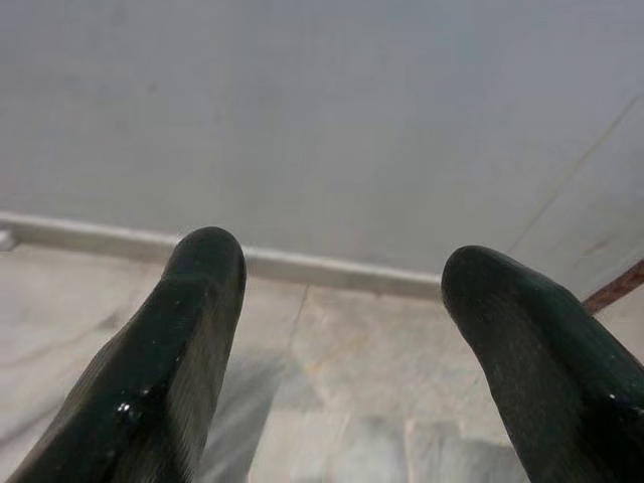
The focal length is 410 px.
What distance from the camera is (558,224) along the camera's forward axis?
0.85 meters

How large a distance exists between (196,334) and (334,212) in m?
0.77

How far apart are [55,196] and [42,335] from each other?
284 millimetres

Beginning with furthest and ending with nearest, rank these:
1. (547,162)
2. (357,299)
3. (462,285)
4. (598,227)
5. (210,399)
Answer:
(357,299)
(598,227)
(547,162)
(462,285)
(210,399)

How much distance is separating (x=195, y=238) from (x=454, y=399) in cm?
94.9

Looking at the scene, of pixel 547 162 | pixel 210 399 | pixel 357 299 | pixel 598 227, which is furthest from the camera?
pixel 357 299

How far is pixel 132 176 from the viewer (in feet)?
2.57

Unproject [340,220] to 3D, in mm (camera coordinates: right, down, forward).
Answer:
(30, -47, 847)

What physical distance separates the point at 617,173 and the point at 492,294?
853 millimetres

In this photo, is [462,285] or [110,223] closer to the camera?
[462,285]

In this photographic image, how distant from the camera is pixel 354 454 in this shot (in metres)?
0.81

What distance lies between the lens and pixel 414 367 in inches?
37.04

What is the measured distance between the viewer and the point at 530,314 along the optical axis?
72 millimetres

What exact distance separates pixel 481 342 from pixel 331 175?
69.4 centimetres

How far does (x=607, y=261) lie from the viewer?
929mm

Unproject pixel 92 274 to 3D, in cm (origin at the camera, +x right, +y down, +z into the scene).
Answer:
(-52.5, 6.8, 91.0)

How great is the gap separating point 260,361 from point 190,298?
2.786 ft

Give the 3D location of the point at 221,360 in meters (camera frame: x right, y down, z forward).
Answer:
(-0.021, 0.023, 0.082)

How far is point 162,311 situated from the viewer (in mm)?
65

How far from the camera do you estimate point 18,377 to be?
78.9cm

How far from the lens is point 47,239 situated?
0.91m

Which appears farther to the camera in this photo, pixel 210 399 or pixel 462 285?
pixel 462 285

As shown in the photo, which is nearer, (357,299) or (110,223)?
(110,223)
